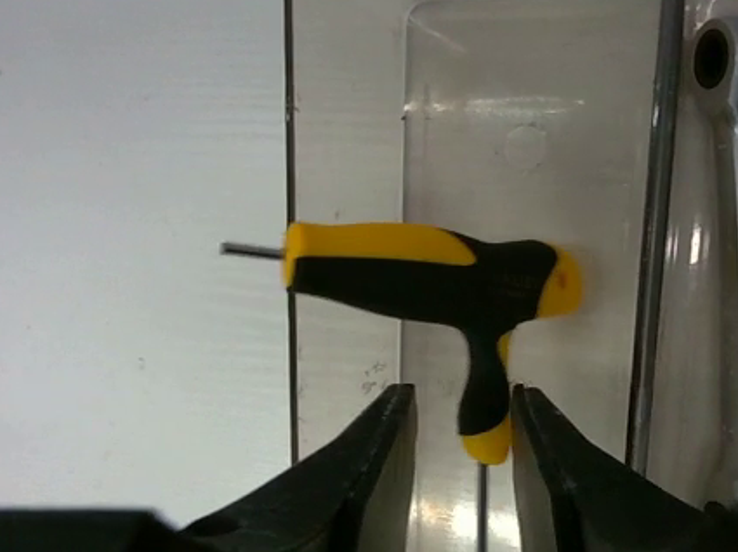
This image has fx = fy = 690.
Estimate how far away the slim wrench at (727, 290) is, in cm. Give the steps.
Actual span ~ 11.1 cm
Edge pixels: (727, 19), (727, 453)
Span in pixels = 453 - 19 = 434 px
Depth = focal length * actual span / span in pixels = 690 * 11.1 / 434 = 17.6 cm
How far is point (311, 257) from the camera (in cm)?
13.1
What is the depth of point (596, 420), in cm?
19.8
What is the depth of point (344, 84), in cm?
20.6
